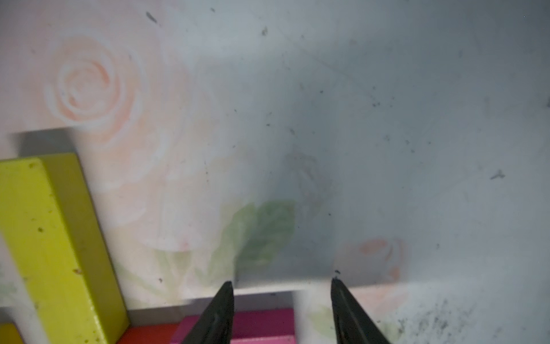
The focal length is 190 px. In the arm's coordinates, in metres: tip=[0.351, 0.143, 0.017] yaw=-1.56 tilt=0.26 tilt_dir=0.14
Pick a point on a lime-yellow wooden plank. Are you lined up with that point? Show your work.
Lime-yellow wooden plank: at (48, 221)
Going straight down, the gripper lands at: (276, 279)
Error right in the image ≈ -0.095 m
Error up in the image ≈ 0.035 m
Image right, in the arm's axes = (cos(yaw), sin(yaw)) = (cos(-1.56), sin(-1.56)) = (0.011, -1.000)
Image up, in the arm's axes = (-sin(yaw), cos(yaw)) = (1.000, 0.011)
Move = error right × image right + error up × image up = -0.095 × (0.011, -1.000) + 0.035 × (1.000, 0.011) = (0.034, 0.095) m
Goal = tip + move = (0.351, 0.143) + (0.034, 0.095) = (0.385, 0.238) m
Distance to move = √(0.034² + 0.095²) = 0.101 m
Lined up (within 0.02 m)? 0.101 ≥ 0.02, so no
